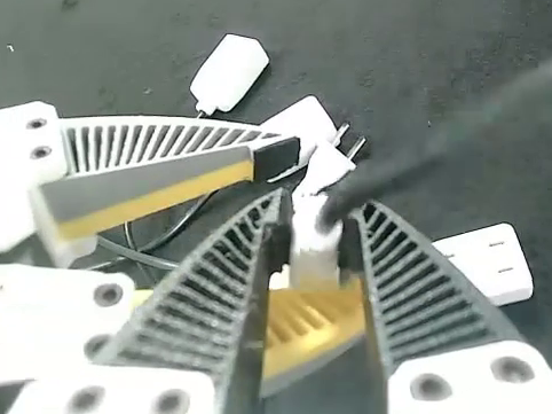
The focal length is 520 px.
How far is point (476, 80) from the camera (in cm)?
29.9
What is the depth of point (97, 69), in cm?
39.7
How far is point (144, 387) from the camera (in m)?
0.072
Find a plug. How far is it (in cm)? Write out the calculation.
Location: (234, 65)
Edge pixels: (199, 111), (255, 39)
Size in pixels = sqrt((255 - 199)**2 + (111 - 39)**2) = 91 px
Real size ~ 5.8 cm
Distance from the camera = focal length * real size / size in pixels = 520 * 5.8 / 91 = 33.1 cm
